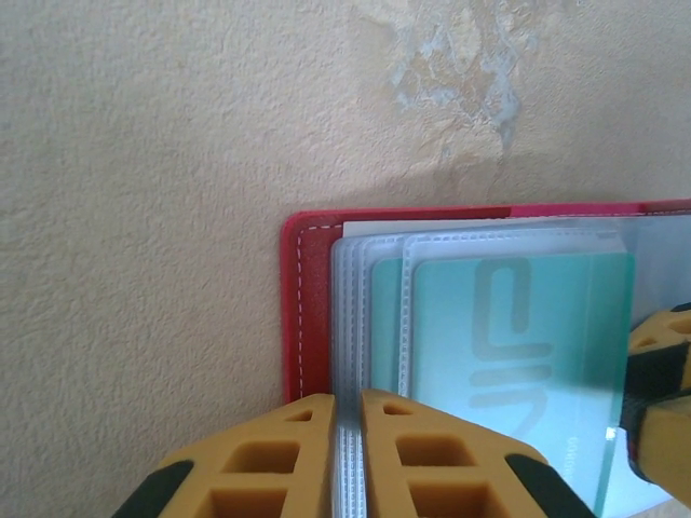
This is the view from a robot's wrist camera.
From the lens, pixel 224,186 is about 8.0 cm away.
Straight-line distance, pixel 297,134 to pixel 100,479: 7.7 cm.
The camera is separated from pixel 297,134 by 8.5 cm.
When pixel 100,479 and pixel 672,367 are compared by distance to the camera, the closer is pixel 100,479.
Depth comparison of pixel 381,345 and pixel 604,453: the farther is pixel 604,453.
